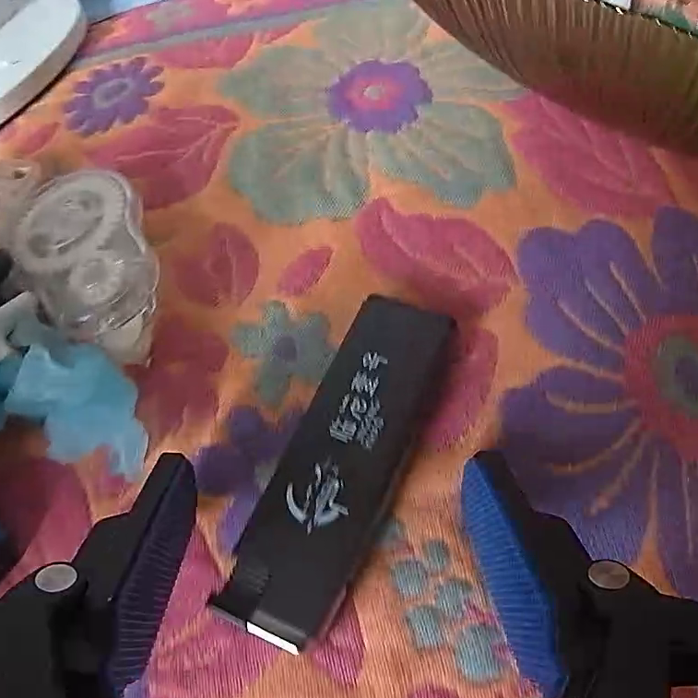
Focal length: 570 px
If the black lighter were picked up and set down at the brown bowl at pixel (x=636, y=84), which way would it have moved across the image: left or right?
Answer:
right
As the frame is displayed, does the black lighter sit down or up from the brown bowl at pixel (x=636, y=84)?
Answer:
down
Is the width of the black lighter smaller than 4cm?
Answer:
yes
